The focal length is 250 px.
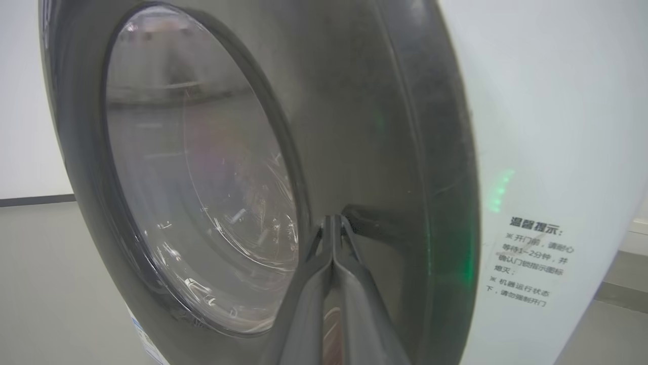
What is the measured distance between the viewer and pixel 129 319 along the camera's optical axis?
626 mm

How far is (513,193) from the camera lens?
0.320ft

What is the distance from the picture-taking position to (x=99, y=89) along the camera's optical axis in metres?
0.221

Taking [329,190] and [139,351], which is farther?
[139,351]

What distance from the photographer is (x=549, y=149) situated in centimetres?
8.8

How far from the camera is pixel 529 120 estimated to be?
8.8 cm

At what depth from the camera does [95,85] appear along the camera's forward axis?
0.219 metres

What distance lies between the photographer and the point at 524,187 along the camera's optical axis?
95mm

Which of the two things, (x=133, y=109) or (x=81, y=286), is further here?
(x=81, y=286)

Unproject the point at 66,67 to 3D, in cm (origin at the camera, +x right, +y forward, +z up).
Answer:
(-22.5, 20.8, 10.1)

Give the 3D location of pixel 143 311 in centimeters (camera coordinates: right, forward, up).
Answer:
(-22.0, 30.0, -15.9)

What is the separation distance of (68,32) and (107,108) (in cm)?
6.8

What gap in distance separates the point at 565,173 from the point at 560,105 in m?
0.024

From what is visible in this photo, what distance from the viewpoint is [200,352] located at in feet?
0.876

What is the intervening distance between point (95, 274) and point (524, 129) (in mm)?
1098

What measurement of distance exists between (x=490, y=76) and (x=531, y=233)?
0.065 meters

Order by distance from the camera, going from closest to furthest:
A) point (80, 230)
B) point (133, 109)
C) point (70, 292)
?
point (133, 109) → point (70, 292) → point (80, 230)
